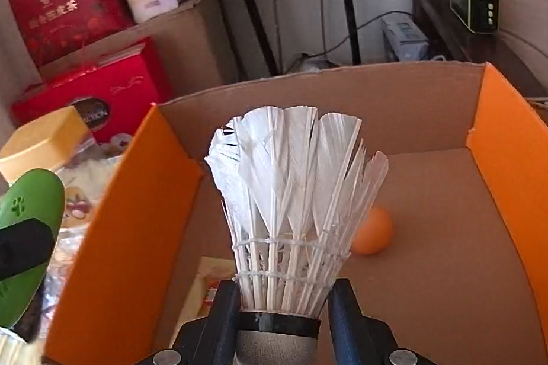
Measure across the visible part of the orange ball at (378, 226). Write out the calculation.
True size: about 3.4 cm
Edges: (364, 254), (386, 211)
Size in pixels = sqrt((386 - 364)^2 + (254 - 211)^2) = 48 px
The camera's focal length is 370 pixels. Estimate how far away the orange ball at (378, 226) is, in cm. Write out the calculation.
Distance = focal length * true size / size in pixels = 370 * 3.4 / 48 = 26.2 cm
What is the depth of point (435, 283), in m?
0.237
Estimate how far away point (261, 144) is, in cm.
11.0
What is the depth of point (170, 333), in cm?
25.1
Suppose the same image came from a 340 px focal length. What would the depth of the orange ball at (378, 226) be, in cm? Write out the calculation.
Distance = focal length * true size / size in pixels = 340 * 3.4 / 48 = 24.1 cm
